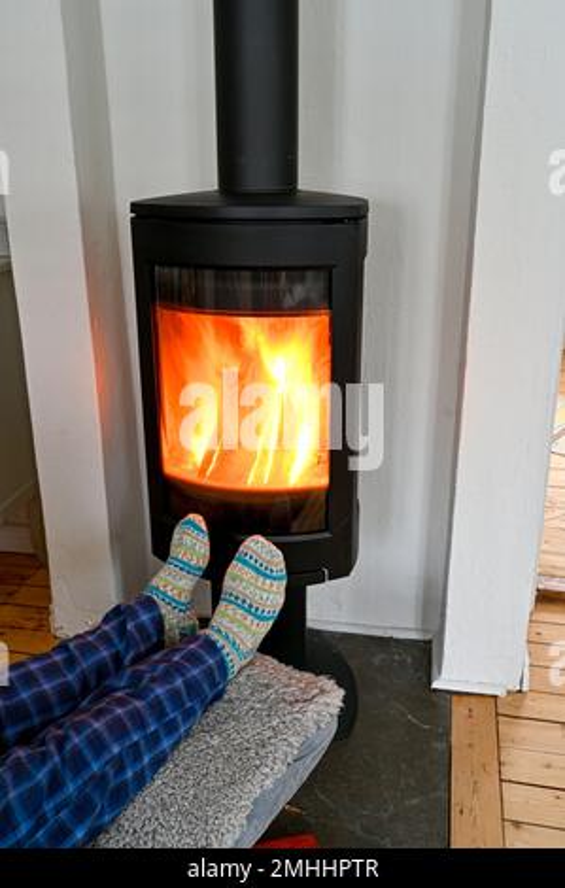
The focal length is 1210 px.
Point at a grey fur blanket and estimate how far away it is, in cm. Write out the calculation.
Location: (227, 760)
Edge pixels: (99, 847), (324, 677)
Apparent span = sqrt((324 - 99)**2 + (847 - 677)**2) = 282 px
True span ~ 42.4 cm
Distance = focal length * true span / apparent span = 1210 * 42.4 / 282 = 181.9 cm
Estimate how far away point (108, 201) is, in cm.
235.0
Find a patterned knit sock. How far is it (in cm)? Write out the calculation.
Location: (248, 601)
Edge pixels: (229, 677), (267, 541)
Apparent span = sqrt((267 - 229)**2 + (677 - 541)**2) = 141 px
True span ~ 24.0 cm
Distance = focal length * true span / apparent span = 1210 * 24.0 / 141 = 206.0 cm
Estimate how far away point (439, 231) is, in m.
2.274
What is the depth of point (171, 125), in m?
2.308
